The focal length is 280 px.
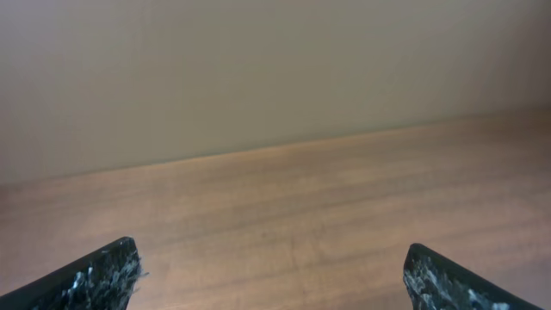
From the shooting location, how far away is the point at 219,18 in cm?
50.1

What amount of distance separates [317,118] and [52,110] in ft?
1.737

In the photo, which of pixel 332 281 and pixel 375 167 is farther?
pixel 375 167

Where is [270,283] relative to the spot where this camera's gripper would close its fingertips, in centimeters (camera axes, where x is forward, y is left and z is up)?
(23.5, 0.5, -11.8)

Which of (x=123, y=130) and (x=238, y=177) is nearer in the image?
(x=238, y=177)

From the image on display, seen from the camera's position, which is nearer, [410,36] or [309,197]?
[309,197]

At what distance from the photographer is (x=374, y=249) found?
1.193 feet

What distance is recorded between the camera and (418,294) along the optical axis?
0.286ft

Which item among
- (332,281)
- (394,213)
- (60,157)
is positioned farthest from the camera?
(60,157)

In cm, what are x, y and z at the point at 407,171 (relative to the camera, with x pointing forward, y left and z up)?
(51.1, -24.1, -3.0)

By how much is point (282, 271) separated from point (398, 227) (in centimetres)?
17.7

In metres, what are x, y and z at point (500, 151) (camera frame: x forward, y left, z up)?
(0.549, -0.446, 0.007)

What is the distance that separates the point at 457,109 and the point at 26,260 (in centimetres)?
90.3

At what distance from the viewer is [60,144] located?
0.554 meters

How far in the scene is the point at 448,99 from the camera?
680mm

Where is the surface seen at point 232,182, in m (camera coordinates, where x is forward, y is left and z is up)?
(0.520, 0.082, -0.049)

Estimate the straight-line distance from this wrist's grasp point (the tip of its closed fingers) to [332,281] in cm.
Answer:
26.8

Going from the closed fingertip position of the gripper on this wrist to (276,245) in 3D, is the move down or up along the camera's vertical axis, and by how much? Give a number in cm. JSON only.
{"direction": "down", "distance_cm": 8.9}

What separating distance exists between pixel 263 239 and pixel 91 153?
427 millimetres

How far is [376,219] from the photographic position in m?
0.412

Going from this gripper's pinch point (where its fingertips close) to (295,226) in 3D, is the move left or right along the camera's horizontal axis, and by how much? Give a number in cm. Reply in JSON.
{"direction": "right", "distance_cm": 3.0}

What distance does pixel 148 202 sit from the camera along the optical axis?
1.580 feet

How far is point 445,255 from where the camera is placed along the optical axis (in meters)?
0.349

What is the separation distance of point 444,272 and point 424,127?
677 mm

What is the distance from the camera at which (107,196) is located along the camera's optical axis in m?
0.505

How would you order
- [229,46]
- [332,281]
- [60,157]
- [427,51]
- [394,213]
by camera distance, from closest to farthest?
[332,281] → [394,213] → [229,46] → [60,157] → [427,51]

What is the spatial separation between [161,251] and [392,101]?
570 millimetres
